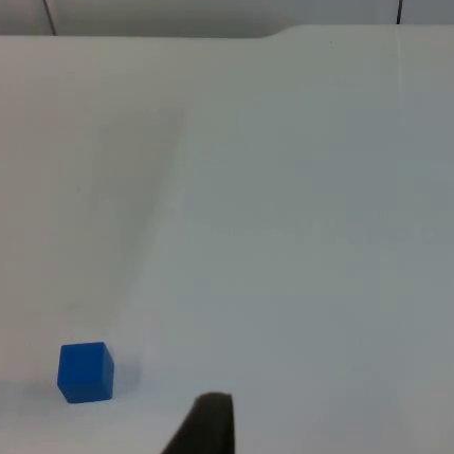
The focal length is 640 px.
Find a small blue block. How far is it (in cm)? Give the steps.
Location: (86, 363)
Endpoints: (85, 343), (85, 401)
Size in the image = 401 - 343 = 58 px
Physical size ≈ 3.8 cm
Depth = focal length × physical size / size in the image = 640 × 3.8 / 58 = 41.9 cm
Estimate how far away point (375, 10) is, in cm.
69.8
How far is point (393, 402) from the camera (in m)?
0.42
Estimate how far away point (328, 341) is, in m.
0.46
